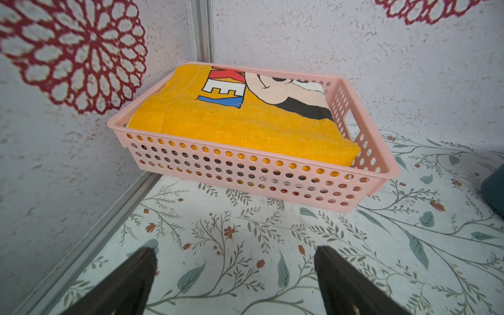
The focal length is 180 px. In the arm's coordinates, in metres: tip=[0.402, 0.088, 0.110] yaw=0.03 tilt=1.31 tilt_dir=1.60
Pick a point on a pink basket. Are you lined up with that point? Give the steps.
Pink basket: pixel (245, 174)
Going straight down, the gripper lands at: (236, 301)
Gap right in the picture ~ 0.008 m
Gap up in the picture ~ 0.109 m
Picture right, in the arm's axes = (cos(yaw), sin(yaw)) = (cos(0.03), sin(0.03)) = (1.000, 0.030)
Picture up, in the arm's axes = (-sin(yaw), cos(yaw)) = (-0.030, 1.000)
Move = gap right * picture right + gap up * picture up = 0.008 * (1.000, 0.030) + 0.109 * (-0.030, 1.000) = (0.005, 0.109) m
Target = tip + move = (0.402, 0.088) + (0.005, 0.109) = (0.407, 0.197) m
Distance to move = sqrt(0.005**2 + 0.109**2) = 0.109 m
Lined up (within 0.02 m)? 0.109 >= 0.02, so no
